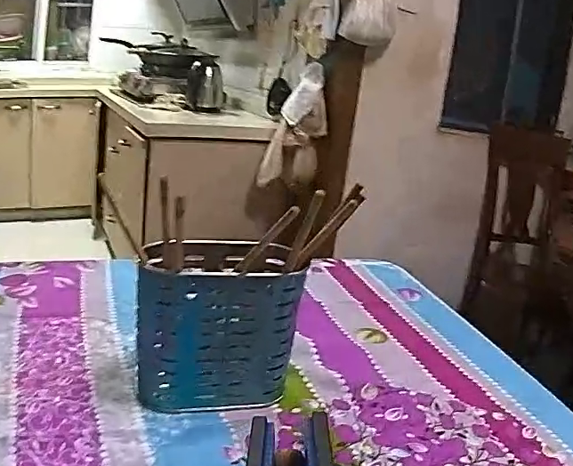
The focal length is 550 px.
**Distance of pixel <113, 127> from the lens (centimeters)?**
242.6 centimeters.

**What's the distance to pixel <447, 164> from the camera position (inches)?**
77.1 inches.

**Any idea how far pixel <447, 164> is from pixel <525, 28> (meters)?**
0.750 meters.

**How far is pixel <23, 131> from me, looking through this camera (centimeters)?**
284.5 centimeters.

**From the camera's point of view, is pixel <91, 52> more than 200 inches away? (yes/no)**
No.

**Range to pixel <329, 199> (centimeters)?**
180.5 centimeters.

